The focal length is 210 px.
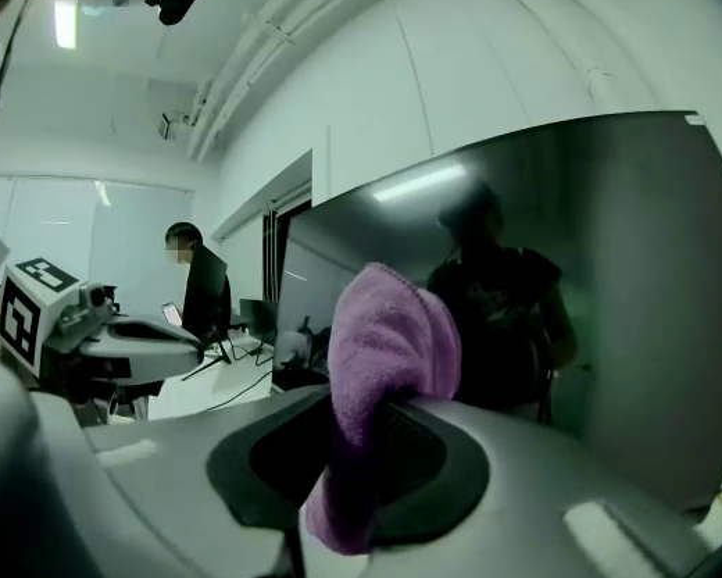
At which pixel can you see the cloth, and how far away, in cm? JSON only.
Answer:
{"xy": [381, 370], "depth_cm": 9.0}

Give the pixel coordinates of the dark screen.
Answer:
(574, 300)

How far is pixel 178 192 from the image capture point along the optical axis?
1957 mm

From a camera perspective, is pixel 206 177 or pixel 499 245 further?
pixel 206 177

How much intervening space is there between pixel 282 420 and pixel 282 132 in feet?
5.45

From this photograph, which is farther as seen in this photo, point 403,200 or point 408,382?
point 403,200

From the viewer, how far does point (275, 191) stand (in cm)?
134.2

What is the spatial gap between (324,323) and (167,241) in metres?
1.38

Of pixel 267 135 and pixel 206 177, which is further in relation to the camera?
pixel 206 177

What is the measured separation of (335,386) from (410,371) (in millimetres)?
36

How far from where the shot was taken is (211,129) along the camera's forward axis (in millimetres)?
1594

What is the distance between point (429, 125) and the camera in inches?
22.89

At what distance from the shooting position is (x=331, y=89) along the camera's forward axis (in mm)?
875

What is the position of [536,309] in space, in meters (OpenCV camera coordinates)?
(0.140, 0.017, 0.141)

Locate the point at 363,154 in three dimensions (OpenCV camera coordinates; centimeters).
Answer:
(1.3, -54.2, 75.9)

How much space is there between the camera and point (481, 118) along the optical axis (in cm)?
47.7

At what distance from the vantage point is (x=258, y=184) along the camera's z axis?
1338 mm

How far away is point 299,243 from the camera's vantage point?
37.5cm

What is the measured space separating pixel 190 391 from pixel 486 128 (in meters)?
1.22
